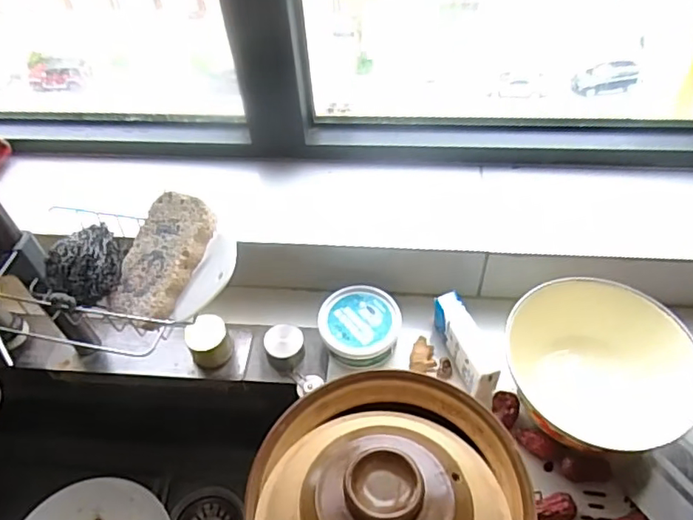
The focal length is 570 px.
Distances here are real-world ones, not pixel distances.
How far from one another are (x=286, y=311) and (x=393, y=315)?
0.161m

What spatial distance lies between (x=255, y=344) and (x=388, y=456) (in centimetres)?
31.4

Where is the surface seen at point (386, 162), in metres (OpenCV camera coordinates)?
(0.050, -0.123, 0.726)

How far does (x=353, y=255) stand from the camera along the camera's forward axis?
71.3 cm

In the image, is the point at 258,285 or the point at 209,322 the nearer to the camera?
the point at 209,322

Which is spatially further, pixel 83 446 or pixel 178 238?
pixel 83 446

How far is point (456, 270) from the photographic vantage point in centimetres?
67.5

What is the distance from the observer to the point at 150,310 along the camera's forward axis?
46.8cm

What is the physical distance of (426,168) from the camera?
70.3 cm

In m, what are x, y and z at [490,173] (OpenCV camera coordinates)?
(0.173, -0.104, 0.689)

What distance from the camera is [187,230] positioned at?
1.587ft

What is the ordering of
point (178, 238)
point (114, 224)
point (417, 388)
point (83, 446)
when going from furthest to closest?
point (83, 446), point (114, 224), point (178, 238), point (417, 388)

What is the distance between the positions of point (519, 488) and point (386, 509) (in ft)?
0.371

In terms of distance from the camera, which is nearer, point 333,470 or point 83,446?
point 333,470

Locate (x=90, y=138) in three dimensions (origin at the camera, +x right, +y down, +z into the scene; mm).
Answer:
(-327, -155, 731)

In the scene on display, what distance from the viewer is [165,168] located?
2.478ft

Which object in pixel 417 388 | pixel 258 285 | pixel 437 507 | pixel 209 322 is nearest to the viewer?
pixel 437 507

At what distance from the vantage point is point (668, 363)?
0.551 m

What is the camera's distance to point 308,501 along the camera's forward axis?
1.175 feet

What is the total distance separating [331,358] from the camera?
25.03 inches

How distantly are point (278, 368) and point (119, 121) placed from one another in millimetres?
379

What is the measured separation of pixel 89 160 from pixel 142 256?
0.326 meters

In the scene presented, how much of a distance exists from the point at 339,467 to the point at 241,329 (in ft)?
1.047
